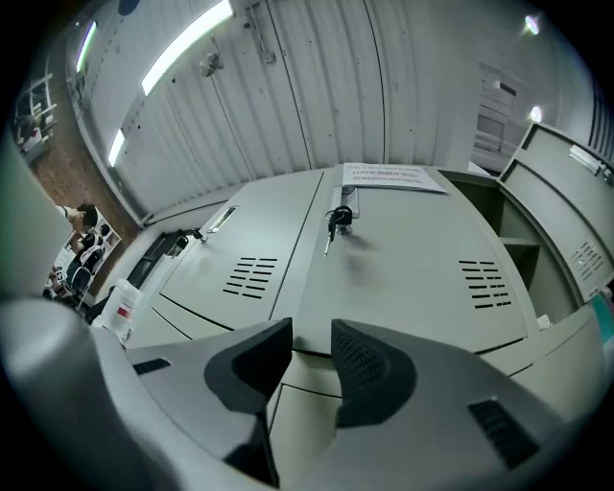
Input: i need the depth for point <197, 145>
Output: I'd estimate 134.1 cm.
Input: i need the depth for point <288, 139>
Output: I'd estimate 125.0 cm.
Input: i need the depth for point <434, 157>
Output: I'd estimate 103.0 cm.
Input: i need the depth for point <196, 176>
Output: I'd estimate 171.5 cm.
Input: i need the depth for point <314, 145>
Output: I'd estimate 126.2 cm.
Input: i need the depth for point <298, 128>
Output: I'd estimate 115.0 cm.
